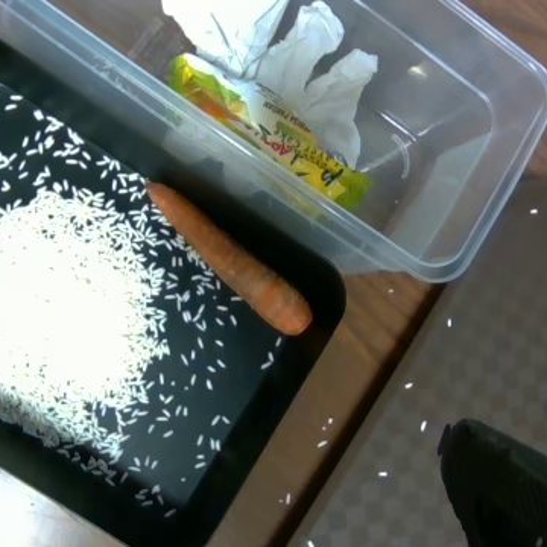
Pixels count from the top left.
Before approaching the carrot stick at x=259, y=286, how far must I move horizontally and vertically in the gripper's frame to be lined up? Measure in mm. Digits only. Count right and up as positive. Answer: [33, -63]
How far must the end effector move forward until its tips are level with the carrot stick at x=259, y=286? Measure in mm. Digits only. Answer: 189
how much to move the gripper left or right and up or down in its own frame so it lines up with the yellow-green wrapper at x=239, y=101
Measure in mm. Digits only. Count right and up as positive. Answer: [19, 39]
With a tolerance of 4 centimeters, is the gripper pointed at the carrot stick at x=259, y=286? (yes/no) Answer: no
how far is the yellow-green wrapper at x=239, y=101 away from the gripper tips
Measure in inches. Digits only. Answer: 8.6
